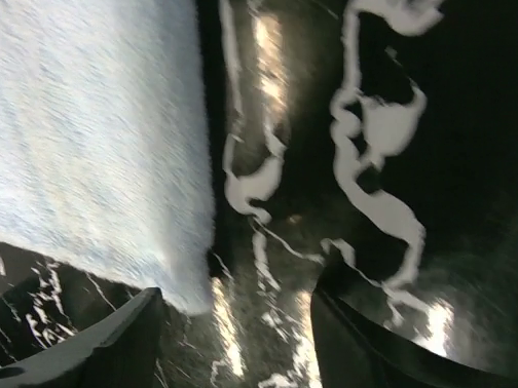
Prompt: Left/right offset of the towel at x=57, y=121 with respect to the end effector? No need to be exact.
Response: left by 0.06 meters

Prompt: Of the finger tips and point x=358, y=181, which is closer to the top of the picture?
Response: point x=358, y=181

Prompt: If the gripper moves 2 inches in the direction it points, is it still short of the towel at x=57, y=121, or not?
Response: no

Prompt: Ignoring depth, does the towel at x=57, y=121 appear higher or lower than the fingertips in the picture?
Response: higher

